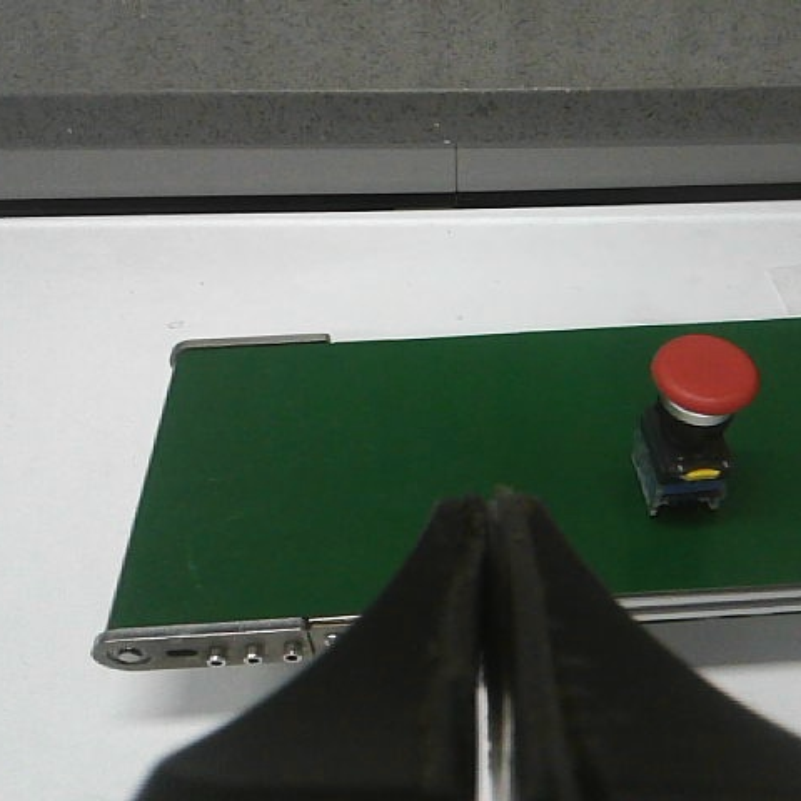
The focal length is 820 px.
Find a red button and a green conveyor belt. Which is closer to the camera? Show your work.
Red button: at (701, 371), depth ≈ 30.1 cm
Green conveyor belt: at (304, 463), depth ≈ 36.5 cm
Depths: 30.1 < 36.5
Answer: red button
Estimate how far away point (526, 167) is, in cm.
58.7
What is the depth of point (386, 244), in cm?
57.4
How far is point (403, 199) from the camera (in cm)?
60.9
